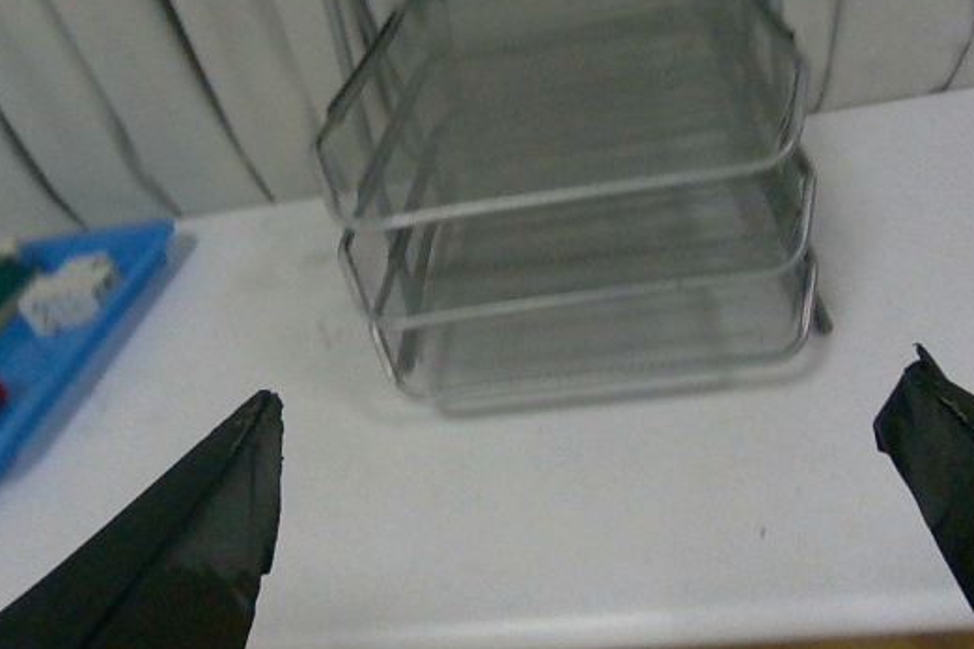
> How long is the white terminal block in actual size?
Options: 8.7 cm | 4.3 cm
8.7 cm
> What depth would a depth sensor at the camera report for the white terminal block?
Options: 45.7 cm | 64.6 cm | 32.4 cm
64.6 cm
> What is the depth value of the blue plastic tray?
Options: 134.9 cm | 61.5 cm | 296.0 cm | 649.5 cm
61.5 cm
